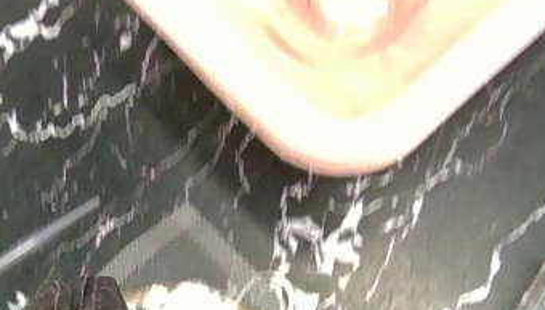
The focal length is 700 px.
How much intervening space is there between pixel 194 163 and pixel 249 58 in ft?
0.49

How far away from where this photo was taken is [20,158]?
38.3 centimetres

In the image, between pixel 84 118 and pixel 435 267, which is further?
pixel 84 118

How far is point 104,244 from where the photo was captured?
36.7 centimetres

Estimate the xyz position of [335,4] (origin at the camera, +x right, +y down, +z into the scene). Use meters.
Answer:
(0.030, -0.078, 0.388)

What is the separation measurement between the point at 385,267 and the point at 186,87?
0.460ft

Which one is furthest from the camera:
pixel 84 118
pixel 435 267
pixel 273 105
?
pixel 84 118

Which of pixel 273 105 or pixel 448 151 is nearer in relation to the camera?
pixel 273 105

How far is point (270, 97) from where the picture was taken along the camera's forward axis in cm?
23.1

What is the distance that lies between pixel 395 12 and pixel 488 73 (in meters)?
0.16

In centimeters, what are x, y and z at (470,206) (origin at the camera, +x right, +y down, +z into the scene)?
(9.3, 2.6, 36.4)

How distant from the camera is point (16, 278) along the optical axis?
0.36m

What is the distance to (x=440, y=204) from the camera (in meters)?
0.36

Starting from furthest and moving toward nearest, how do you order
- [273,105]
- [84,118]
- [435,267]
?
1. [84,118]
2. [435,267]
3. [273,105]

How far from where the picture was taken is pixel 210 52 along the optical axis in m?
0.24

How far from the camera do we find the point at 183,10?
0.24 meters

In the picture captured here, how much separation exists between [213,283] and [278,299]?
0.03m

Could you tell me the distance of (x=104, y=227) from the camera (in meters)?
0.37

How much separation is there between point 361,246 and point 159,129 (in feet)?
0.40

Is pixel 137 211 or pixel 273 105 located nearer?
pixel 273 105

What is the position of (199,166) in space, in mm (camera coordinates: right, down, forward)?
(-40, 6, 376)

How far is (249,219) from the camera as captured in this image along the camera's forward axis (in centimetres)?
36.8

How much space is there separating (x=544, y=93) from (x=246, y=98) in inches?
7.80
